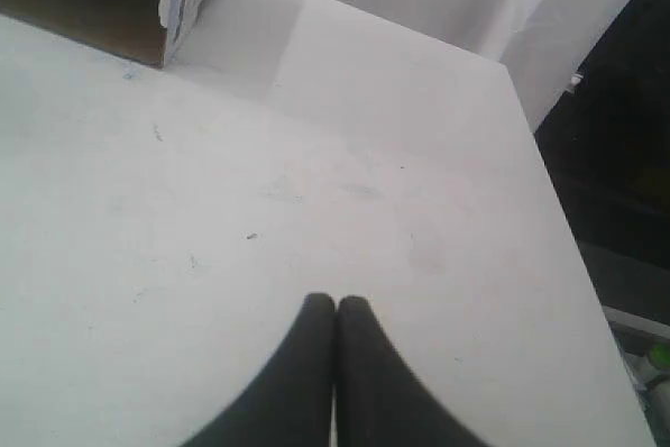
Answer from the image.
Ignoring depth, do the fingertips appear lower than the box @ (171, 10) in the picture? yes
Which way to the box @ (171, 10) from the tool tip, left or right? left
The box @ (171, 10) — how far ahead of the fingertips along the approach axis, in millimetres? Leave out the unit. 325
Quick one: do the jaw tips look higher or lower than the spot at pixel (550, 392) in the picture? higher
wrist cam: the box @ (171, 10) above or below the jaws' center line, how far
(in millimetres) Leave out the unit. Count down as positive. -53
